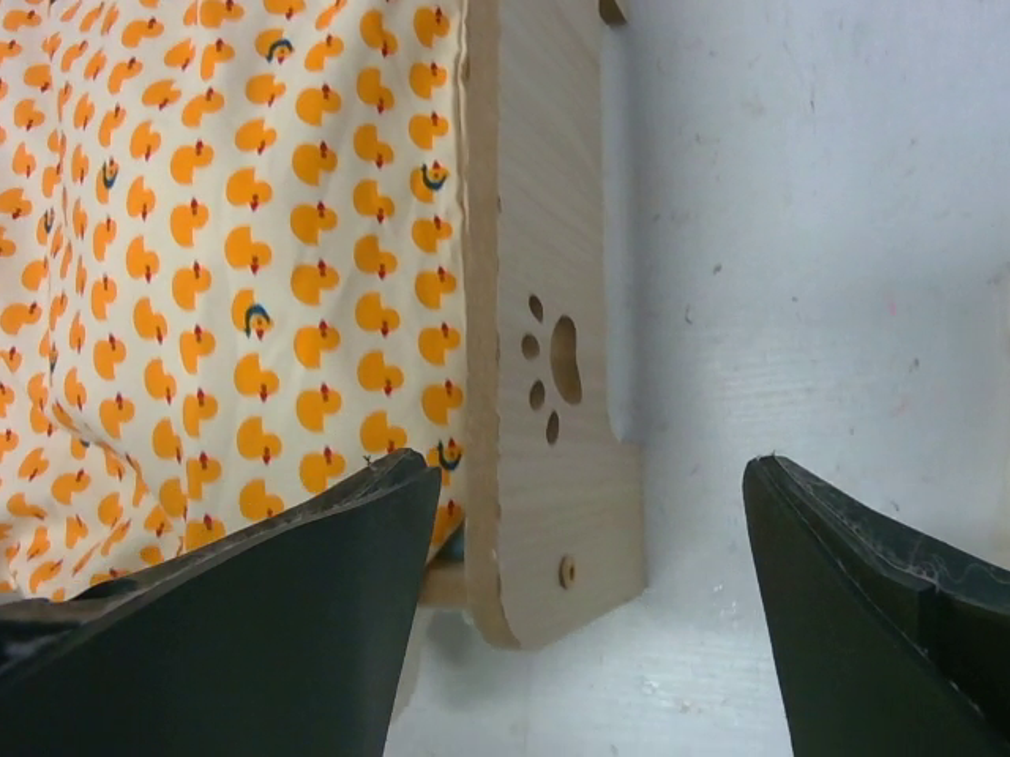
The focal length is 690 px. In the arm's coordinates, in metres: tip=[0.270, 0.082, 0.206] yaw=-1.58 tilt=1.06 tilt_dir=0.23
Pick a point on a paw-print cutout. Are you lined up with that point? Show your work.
Paw-print cutout: pixel (562, 355)
Going straight down, the gripper lands at: (749, 468)
Gap right in the image ≈ -0.055 m
Gap up in the image ≈ 0.043 m
Image right, in the arm's axes = (cos(yaw), sin(yaw)) = (cos(-1.58), sin(-1.58)) = (-0.009, -1.000)
Image up, in the arm's axes = (-sin(yaw), cos(yaw)) = (1.000, -0.009)
Move = gap right × image right + gap up × image up = -0.055 × (-0.009, -1.000) + 0.043 × (1.000, -0.009) = (0.043, 0.055) m
New position = tip + move = (0.270, 0.082) + (0.043, 0.055) = (0.313, 0.137) m
Distance to move = √(0.043² + 0.055²) = 0.070 m
Lined up (within 0.02 m)? 0.070 ≥ 0.02, so no
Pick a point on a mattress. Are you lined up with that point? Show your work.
Mattress: pixel (204, 308)
Going straight down, the gripper lands at: (749, 468)
Gap right in the image ≈ -0.155 m
Gap up in the image ≈ 0.054 m
Image right, in the arm's axes = (cos(yaw), sin(yaw)) = (cos(-1.58), sin(-1.58)) = (-0.009, -1.000)
Image up, in the arm's axes = (-sin(yaw), cos(yaw)) = (1.000, -0.009)
Move = gap right × image right + gap up × image up = -0.155 × (-0.009, -1.000) + 0.054 × (1.000, -0.009) = (0.055, 0.155) m
New position = tip + move = (0.270, 0.082) + (0.055, 0.155) = (0.325, 0.237) m
Distance to move = √(0.055² + 0.155²) = 0.164 m
Lined up (within 0.02 m)? 0.164 ≥ 0.02, so no
